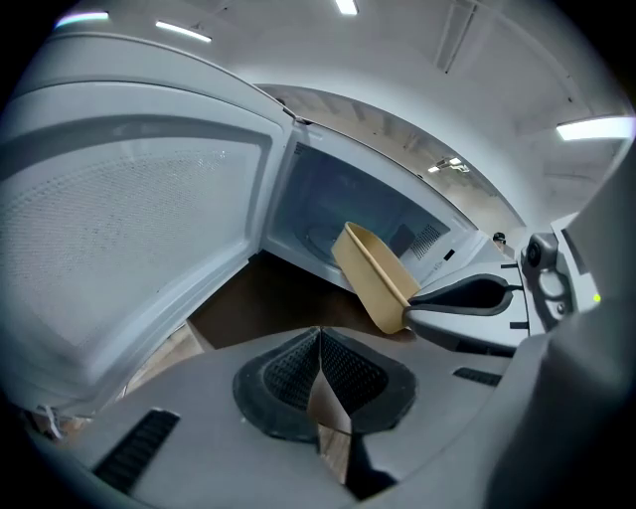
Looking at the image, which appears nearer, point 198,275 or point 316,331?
point 316,331

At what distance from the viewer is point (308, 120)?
0.538 feet

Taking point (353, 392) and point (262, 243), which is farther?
point (262, 243)

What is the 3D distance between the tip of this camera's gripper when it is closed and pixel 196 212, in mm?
154

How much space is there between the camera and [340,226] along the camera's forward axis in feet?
1.543

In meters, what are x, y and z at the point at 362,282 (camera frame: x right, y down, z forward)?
(0.051, 0.034, 0.169)

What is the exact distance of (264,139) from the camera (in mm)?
138

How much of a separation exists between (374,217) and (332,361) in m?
0.434

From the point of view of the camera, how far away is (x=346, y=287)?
0.974 feet

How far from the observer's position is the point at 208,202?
123mm

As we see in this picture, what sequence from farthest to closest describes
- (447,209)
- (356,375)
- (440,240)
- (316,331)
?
(440,240) → (447,209) → (316,331) → (356,375)

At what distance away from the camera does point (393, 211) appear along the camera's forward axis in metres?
0.417

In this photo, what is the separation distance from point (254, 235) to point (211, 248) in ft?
0.272

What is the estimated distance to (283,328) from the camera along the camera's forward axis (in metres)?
0.206

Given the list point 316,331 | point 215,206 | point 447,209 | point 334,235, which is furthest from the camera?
point 334,235

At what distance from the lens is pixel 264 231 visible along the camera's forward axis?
263 mm

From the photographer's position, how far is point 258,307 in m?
0.215

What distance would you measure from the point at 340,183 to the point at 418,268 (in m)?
0.321

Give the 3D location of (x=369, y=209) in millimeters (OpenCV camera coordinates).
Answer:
(155, -138, 437)

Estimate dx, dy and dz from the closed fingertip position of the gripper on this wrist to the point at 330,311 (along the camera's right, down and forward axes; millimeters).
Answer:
(14, 53, 155)

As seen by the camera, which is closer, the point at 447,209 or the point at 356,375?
the point at 356,375

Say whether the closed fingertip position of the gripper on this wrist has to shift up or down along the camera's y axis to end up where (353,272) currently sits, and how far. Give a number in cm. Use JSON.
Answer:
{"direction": "up", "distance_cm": 3.0}

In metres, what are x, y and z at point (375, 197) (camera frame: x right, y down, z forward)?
(0.168, -0.170, 0.416)

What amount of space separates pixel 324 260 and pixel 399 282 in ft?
0.479

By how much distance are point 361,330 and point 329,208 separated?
35.8cm

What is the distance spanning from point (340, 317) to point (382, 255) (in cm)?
13.8

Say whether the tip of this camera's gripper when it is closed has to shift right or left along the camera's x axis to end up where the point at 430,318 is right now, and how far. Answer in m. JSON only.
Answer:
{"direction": "right", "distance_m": 0.082}
